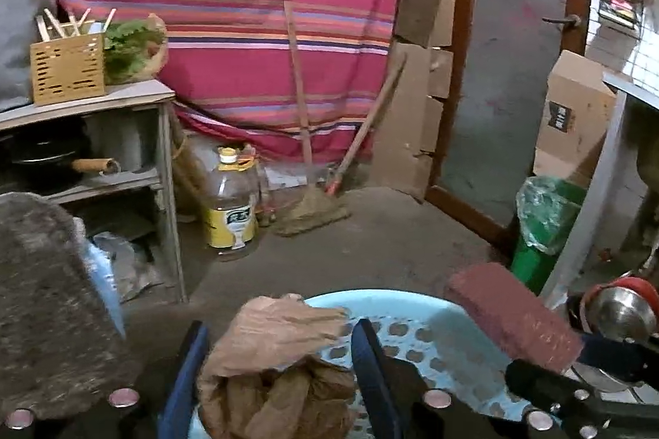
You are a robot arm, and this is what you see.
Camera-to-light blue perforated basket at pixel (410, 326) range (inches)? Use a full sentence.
The camera sees the light blue perforated basket at pixel (410, 326) at a depth of 11 inches.
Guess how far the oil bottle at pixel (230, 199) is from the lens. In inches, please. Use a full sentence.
From the lens, the oil bottle at pixel (230, 199) is about 41 inches away.
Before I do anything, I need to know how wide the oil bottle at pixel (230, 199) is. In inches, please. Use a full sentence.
Width-wise, the oil bottle at pixel (230, 199) comes in at 6 inches.
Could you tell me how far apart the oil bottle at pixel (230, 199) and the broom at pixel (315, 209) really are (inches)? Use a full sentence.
The real-world distance between the oil bottle at pixel (230, 199) and the broom at pixel (315, 209) is approximately 15 inches.
